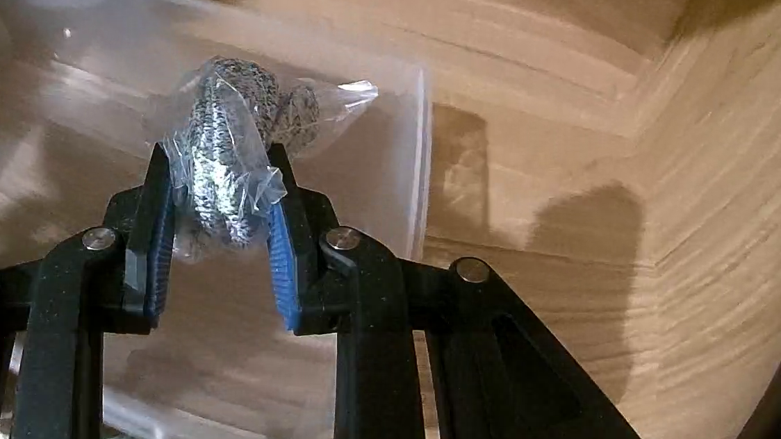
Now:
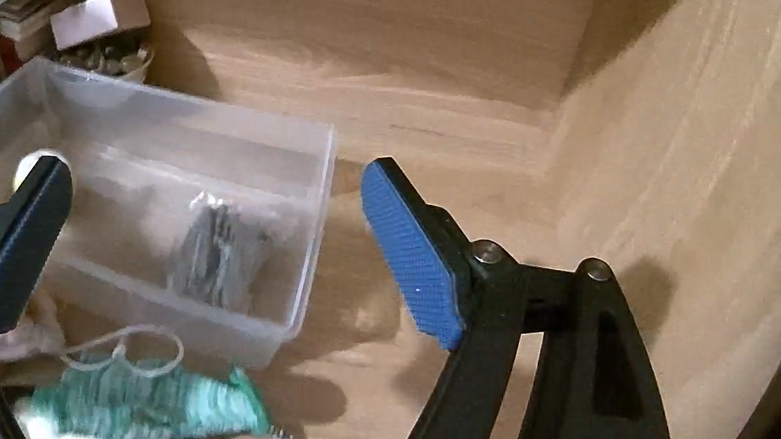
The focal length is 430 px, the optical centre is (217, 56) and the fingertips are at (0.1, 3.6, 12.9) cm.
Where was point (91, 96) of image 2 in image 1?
out of view
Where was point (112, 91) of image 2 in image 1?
out of view
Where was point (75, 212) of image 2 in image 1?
[47, 158]
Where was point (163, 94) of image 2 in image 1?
out of view
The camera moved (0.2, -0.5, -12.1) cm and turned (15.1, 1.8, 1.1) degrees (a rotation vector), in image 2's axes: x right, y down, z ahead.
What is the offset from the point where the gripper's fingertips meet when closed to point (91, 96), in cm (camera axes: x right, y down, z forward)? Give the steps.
In image 1: out of view, so can't triangulate
Estimated depth ≈ 33.7 cm
Right of the camera ≈ -10.2 cm
Down from the camera ≈ 3.3 cm
Offset = (right, down, depth) - fingertips = (-10.2, 3.3, 33.7) - (0.1, 3.6, 12.9) = (-10.3, -0.3, 20.8) cm
Would closing now pinch that exact spot? no
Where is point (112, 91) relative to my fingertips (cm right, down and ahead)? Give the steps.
In image 1: out of view, so can't triangulate
Estimated depth ≈ 32.5 cm
Right of the camera ≈ -8.1 cm
Down from the camera ≈ 2.7 cm
Offset = (right, down, depth) - fingertips = (-8.1, 2.7, 32.5) - (0.1, 3.6, 12.9) = (-8.2, -0.9, 19.6) cm
Would closing now pinch that exact spot? no
